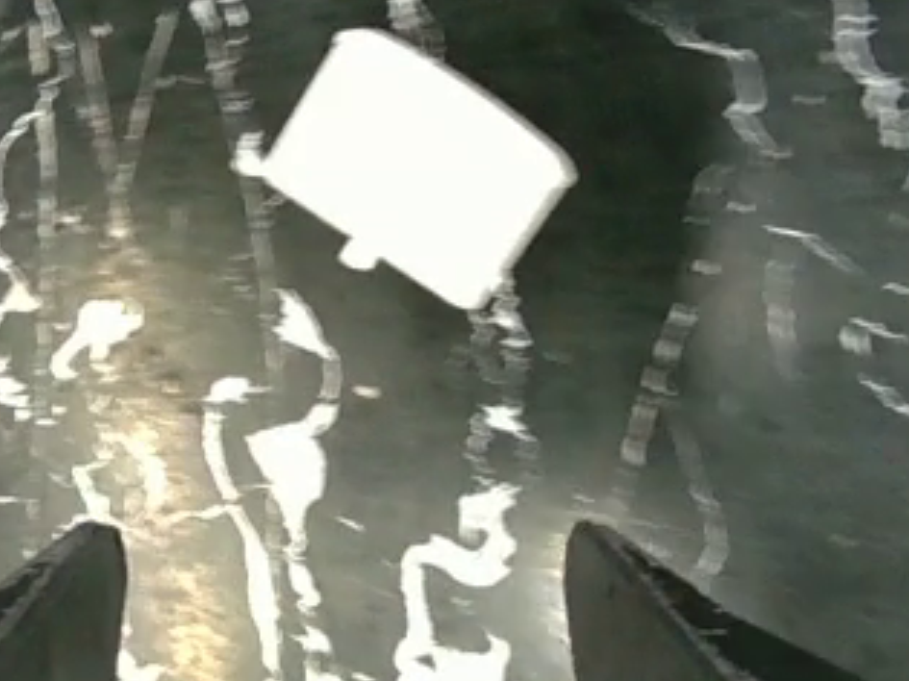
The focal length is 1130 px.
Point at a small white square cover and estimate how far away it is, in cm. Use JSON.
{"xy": [440, 180], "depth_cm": 21.9}
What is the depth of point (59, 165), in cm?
22.8
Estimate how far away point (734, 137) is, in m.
0.211
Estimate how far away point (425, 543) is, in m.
0.241
